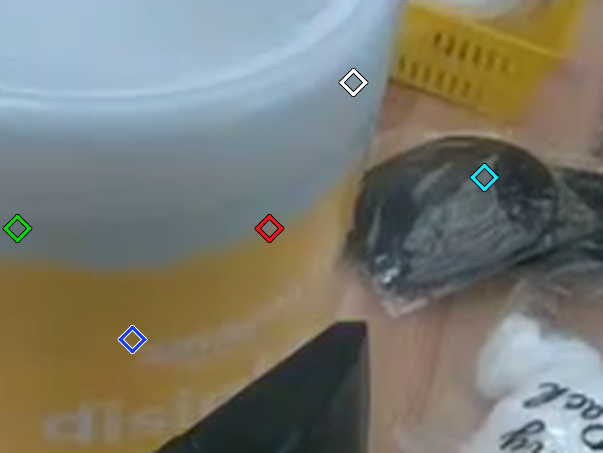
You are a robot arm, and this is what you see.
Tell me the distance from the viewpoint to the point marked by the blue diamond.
15.1 cm.
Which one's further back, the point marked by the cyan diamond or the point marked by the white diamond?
The point marked by the cyan diamond.
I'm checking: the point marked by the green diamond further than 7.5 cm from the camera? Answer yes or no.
Yes.
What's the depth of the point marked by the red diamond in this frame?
14.5 cm.
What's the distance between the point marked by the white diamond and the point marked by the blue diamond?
5.4 cm.
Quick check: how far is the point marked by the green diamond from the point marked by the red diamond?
3.6 cm.
